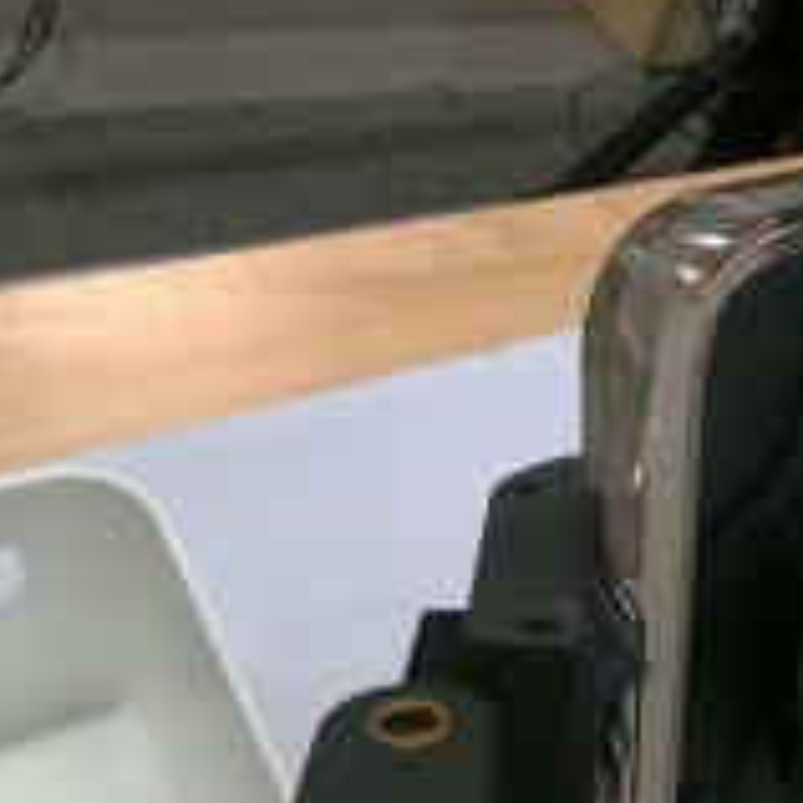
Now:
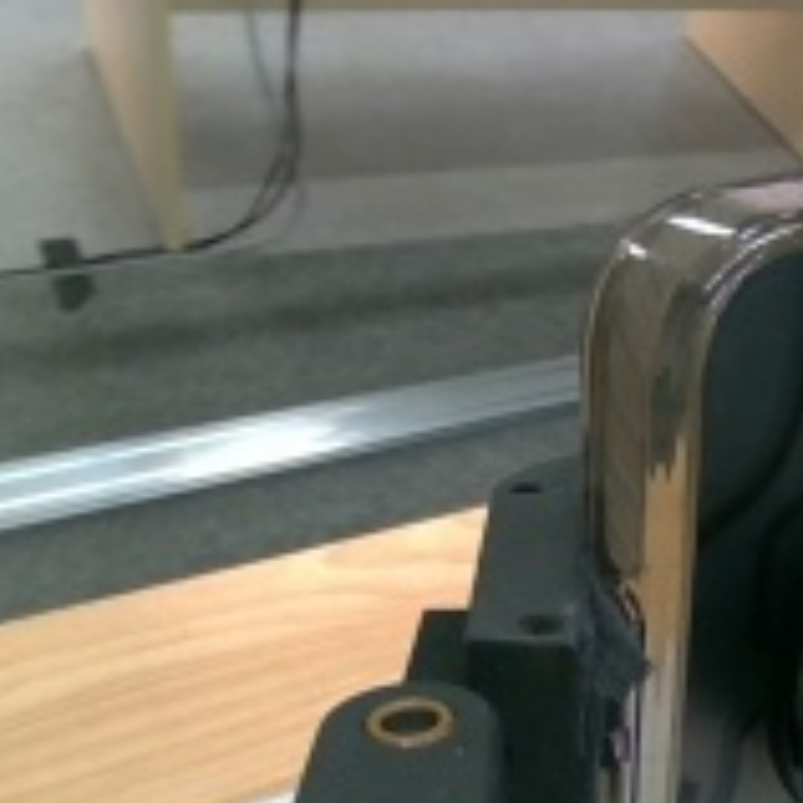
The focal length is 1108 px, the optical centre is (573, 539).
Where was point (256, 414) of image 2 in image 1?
[19, 279]
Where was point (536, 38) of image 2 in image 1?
out of view
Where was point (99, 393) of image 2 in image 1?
out of view
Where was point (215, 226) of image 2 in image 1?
out of view
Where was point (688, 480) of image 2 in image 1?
moved
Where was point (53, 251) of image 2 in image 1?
out of view
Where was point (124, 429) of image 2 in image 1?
out of view
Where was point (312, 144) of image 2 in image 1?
out of view
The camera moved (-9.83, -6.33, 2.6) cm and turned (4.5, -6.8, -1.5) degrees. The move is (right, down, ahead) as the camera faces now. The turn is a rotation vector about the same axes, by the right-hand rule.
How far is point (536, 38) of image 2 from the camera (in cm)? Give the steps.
Same point in image 1: out of view, so can't triangulate
Estimated depth ≈ 215.7 cm
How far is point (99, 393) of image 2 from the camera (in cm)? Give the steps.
Same point in image 1: out of view, so can't triangulate
Estimated depth ≈ 133.6 cm
